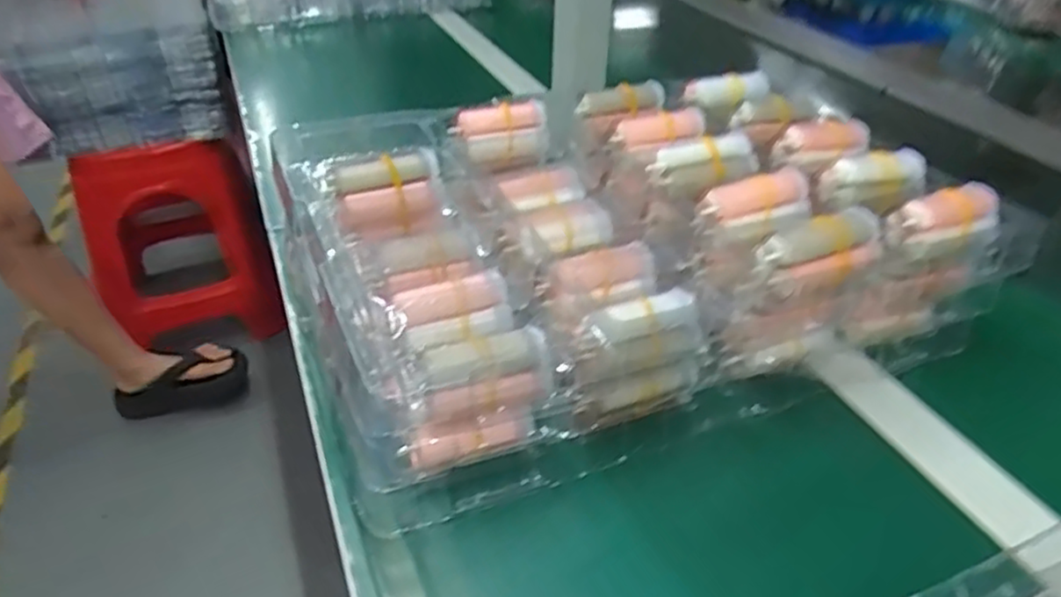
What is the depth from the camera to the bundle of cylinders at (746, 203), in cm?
41.1
